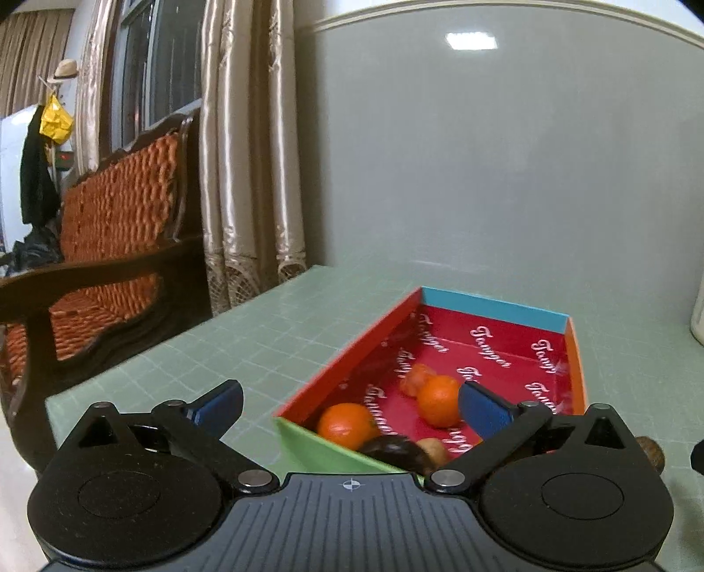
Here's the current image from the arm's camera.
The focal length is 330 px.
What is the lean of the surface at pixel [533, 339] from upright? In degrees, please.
2

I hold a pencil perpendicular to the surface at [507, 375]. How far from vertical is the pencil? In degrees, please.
1

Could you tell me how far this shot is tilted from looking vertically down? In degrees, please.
71

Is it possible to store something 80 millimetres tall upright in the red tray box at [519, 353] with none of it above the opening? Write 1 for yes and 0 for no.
0

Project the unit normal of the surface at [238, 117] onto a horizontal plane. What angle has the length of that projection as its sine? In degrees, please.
88

